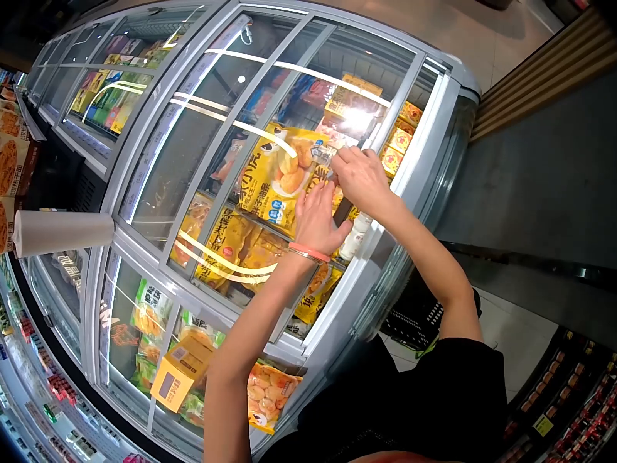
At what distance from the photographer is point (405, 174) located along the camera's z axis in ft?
1.43

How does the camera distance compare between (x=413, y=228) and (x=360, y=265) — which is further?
(x=360, y=265)

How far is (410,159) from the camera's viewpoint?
437 millimetres

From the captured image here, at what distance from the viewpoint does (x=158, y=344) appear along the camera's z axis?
0.70 m

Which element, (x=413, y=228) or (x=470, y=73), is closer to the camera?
(x=413, y=228)

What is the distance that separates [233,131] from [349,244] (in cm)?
59.2

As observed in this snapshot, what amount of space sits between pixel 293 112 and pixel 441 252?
0.80 m

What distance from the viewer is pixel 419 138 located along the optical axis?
0.43 meters

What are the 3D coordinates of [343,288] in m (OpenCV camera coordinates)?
(0.069, 0.113, 0.461)

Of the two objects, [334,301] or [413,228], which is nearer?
[413,228]

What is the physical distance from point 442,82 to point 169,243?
74.9cm

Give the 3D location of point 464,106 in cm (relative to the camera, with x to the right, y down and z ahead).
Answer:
(50.0, -40.1, 56.2)

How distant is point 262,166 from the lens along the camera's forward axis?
2.357 ft

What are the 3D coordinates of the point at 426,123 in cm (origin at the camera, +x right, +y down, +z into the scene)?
(25.5, -23.4, 42.9)

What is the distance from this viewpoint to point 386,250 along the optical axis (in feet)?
1.42

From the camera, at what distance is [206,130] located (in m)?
0.70

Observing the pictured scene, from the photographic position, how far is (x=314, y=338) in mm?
468

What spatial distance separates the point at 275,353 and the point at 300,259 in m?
0.25

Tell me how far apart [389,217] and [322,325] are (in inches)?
10.63

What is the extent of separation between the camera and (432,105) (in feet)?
1.41

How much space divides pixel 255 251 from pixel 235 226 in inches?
5.93
